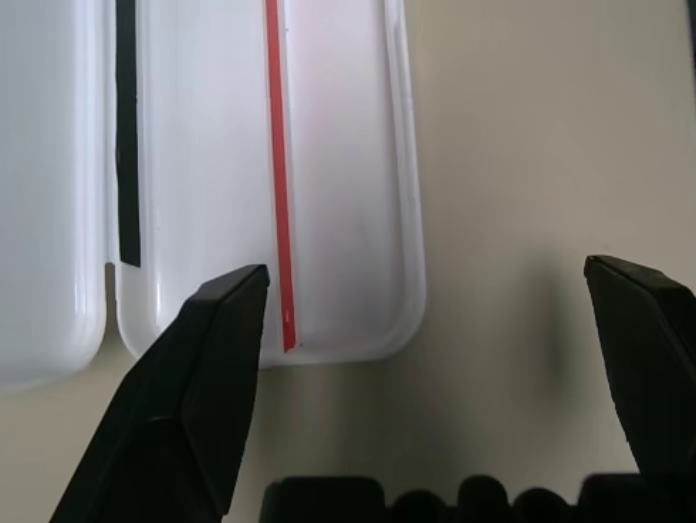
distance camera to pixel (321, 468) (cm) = 15.4
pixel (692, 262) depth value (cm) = 14.0
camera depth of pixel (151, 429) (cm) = 7.8
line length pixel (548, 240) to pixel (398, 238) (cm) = 4.1
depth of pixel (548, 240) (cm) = 14.9
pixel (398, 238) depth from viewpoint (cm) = 15.6
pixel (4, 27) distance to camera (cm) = 15.1
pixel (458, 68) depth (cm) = 16.1
